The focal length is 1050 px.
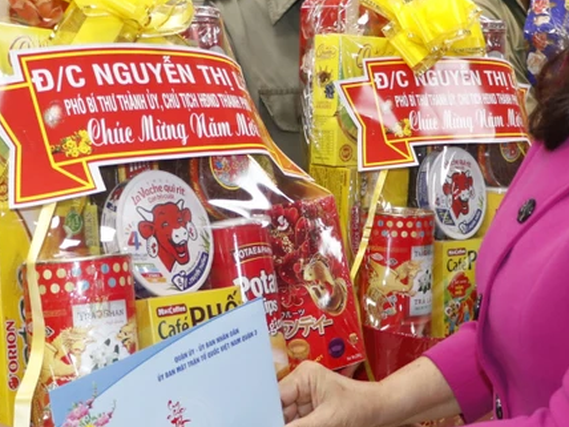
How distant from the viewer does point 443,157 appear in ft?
4.92

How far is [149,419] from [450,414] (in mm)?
548

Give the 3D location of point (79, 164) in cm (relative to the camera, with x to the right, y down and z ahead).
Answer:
(-19, -5, 100)

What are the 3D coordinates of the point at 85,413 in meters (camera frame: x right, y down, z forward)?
(-0.18, 0.18, 0.96)

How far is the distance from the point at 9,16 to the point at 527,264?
2.00 ft

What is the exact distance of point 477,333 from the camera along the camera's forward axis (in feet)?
4.12

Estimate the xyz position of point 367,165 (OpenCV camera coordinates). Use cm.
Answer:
(11, -7, 142)

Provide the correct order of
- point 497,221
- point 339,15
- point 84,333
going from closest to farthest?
point 84,333
point 497,221
point 339,15

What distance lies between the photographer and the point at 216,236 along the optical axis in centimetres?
110

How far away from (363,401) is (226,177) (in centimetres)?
32

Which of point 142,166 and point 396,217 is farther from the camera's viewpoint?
point 396,217

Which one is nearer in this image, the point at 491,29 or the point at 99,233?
the point at 99,233

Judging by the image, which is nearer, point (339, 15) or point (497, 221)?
point (497, 221)

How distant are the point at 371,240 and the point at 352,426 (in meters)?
0.28

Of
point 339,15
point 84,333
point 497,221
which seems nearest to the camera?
point 84,333

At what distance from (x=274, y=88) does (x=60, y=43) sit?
875mm

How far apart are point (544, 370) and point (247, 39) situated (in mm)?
1056

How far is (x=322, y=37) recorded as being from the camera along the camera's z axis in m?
1.48

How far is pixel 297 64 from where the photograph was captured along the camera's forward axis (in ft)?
6.59

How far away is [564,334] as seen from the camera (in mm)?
1079

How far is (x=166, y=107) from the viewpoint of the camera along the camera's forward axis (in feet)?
3.51

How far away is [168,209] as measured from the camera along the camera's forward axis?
3.47ft

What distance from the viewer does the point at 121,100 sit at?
1.04 metres
